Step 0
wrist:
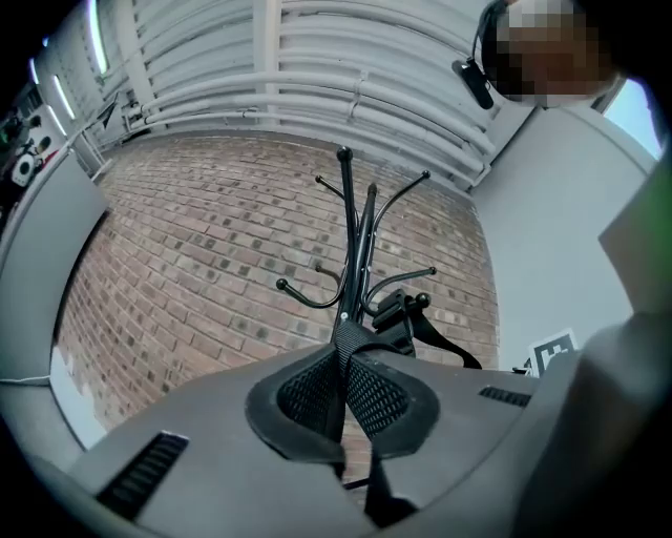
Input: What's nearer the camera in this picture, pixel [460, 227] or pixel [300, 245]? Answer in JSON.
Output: {"estimate": "pixel [300, 245]"}
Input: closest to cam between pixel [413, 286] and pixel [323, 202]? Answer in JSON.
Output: {"estimate": "pixel [413, 286]"}
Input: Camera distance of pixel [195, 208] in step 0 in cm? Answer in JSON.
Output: {"estimate_cm": 60.0}
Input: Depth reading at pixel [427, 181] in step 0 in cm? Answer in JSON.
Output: {"estimate_cm": 101.2}
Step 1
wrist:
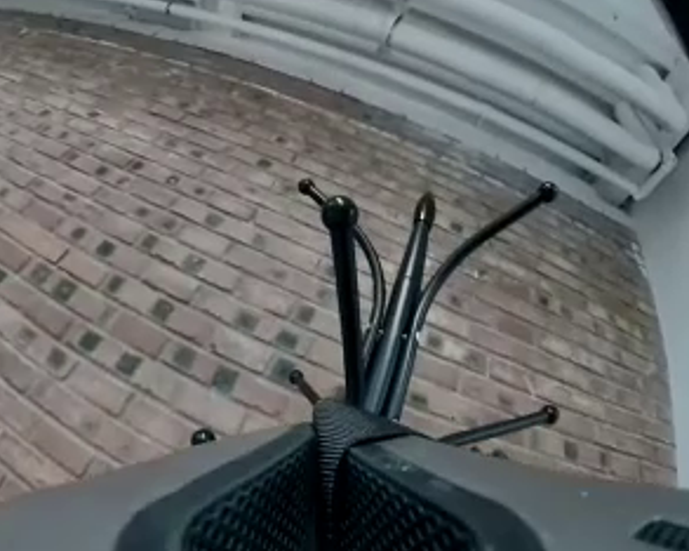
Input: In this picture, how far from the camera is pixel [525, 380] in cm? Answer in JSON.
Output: {"estimate_cm": 73.3}
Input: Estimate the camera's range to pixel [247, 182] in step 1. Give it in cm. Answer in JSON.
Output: {"estimate_cm": 83.1}
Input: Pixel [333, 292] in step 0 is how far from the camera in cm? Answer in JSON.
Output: {"estimate_cm": 55.7}
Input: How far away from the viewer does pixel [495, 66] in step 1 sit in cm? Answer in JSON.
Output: {"estimate_cm": 93.2}
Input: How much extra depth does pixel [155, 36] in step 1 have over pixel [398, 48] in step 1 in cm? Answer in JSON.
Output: {"estimate_cm": 18.6}
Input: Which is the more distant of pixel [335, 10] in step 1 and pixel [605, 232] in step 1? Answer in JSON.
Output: {"estimate": "pixel [605, 232] in step 1"}
